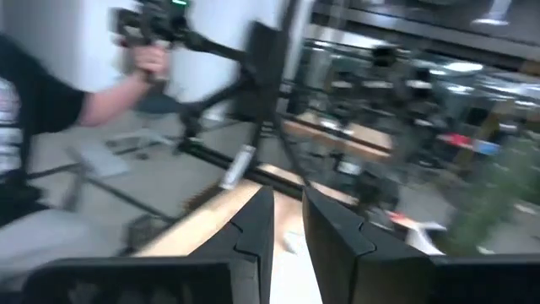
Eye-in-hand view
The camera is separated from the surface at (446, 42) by 366.2 centimeters.
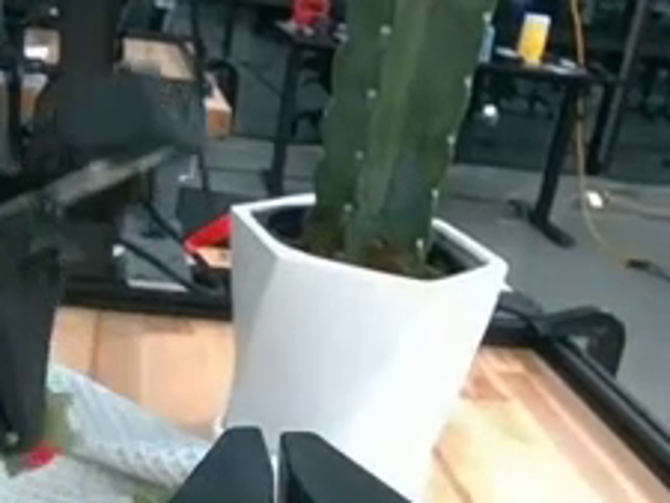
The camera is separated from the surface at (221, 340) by 70.5 centimeters.
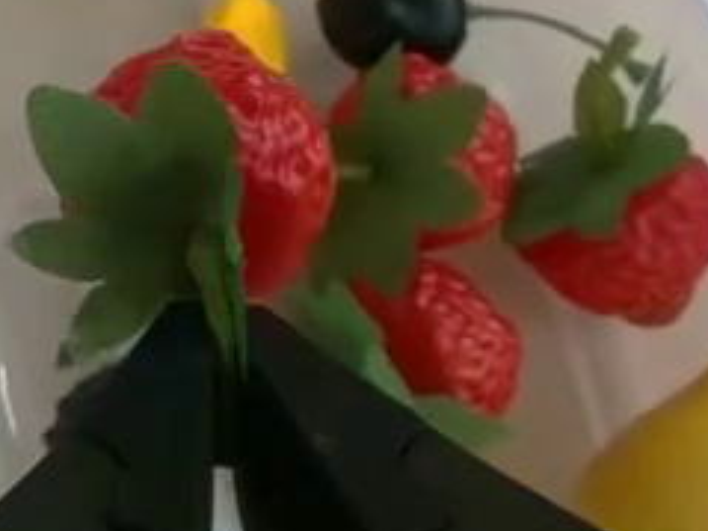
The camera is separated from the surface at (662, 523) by 15.5 centimeters.
